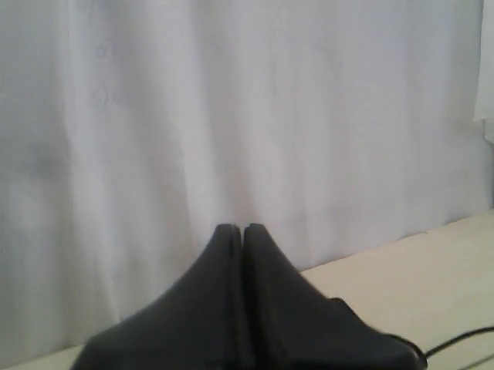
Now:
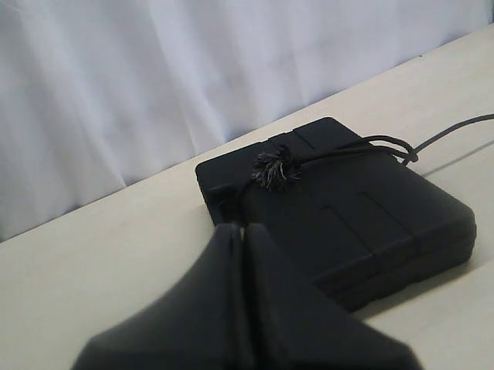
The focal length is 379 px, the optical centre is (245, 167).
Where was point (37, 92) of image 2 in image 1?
[62, 229]
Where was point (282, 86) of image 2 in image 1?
[291, 245]
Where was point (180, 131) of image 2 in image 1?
hidden
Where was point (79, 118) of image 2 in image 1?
[94, 256]
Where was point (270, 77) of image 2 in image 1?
[281, 235]
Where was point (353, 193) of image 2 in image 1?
out of view
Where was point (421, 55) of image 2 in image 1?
[426, 232]
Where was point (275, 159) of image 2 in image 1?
hidden
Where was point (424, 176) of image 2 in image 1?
out of view
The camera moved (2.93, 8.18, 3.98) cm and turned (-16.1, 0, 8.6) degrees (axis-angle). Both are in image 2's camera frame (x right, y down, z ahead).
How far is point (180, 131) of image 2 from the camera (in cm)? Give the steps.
In image 1: hidden, so can't triangulate
Depth ≈ 69.7 cm
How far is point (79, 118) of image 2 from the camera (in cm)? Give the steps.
In image 1: (94, 256)
Lens distortion: small
Corrected for the turn = (94, 256) rotated by (16.1, 0, -8.6) degrees = (106, 169)
Disparity in y = 169 - 118 = 51 px
Pixels from centre = 169 - 167 = 2 px
Depth = (focal length * move down - pixels from centre * move ahead) / disparity = (379 * 8.18 - 2 * 3.98) / 51 = (3100.22 - 7.96) / 51 = 3092.26 / 51 = 60.6 cm
